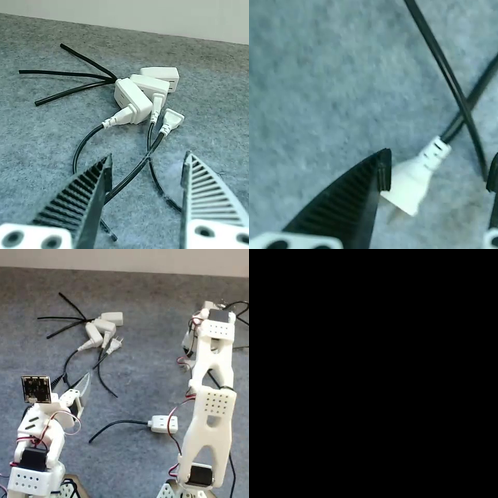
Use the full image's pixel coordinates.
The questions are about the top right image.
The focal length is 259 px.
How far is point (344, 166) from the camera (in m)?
0.130
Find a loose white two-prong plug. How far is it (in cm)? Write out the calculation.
Location: (410, 188)
Endpoints: (395, 205), (431, 139)
Apparent span = sqrt((431 - 395)^2 + (205 - 139)^2) = 75 px
True span ≈ 3.5 cm
Depth = focal length * true span / apparent span = 259 * 3.5 / 75 = 12.1 cm
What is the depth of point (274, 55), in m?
0.112
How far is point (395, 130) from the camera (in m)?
0.123
